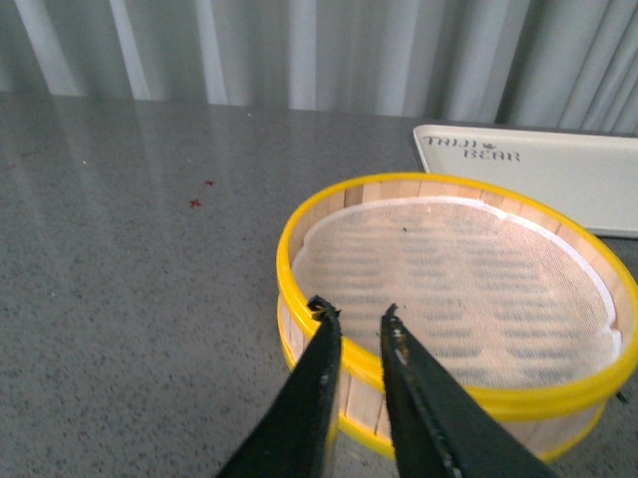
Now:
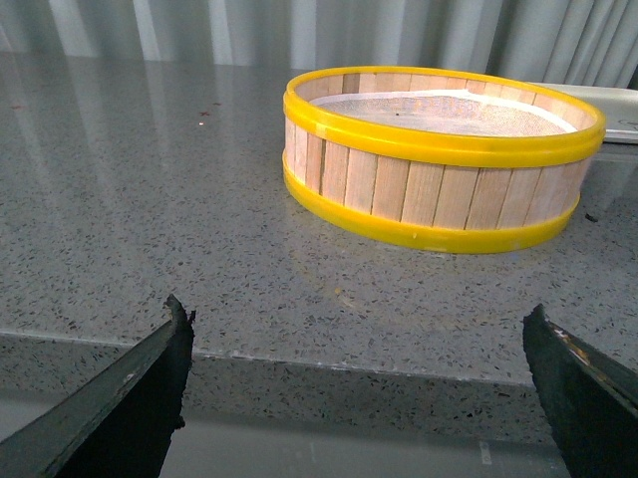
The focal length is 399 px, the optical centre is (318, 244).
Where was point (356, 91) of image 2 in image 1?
[359, 201]
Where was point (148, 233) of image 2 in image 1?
[126, 452]
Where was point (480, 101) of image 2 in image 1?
[498, 215]
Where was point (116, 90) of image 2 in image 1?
[101, 159]
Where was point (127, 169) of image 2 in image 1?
[107, 320]
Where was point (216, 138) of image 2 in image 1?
[207, 252]
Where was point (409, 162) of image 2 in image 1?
hidden
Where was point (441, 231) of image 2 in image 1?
hidden
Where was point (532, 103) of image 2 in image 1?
[556, 232]
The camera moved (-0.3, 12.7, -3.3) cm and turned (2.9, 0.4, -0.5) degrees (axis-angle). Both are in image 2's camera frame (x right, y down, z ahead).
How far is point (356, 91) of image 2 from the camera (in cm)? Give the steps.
Match in image 1: (359, 201)
Lens distortion: small
Without the rotation = (359, 201) rotated by (-2.9, -0.4, 0.5) degrees = (356, 222)
Disparity in y = 222 - 91 = 131 px
Pixels from centre = 222 - 244 = -22 px
Depth = (focal length * move down - pixels from centre * move ahead) / disparity = (399 * 12.7 - (-22) * (-3.3)) / 131 = (5067.3 - 72.6) / 131 = 4994.7 / 131 = 38.1 cm
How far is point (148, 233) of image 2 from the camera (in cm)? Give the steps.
Match in image 1: (126, 452)
Lens distortion: small
Without the rotation = (126, 452) rotated by (-2.9, -0.4, 0.5) degrees = (115, 477)
Disparity in y = 477 - 233 = 244 px
Pixels from centre = 477 - 244 = 233 px
Depth = (focal length * move down - pixels from centre * move ahead) / disparity = (399 * 12.7 - 233 * (-3.3)) / 244 = (5067.3 - (-768.9)) / 244 = 5836.2 / 244 = 23.9 cm
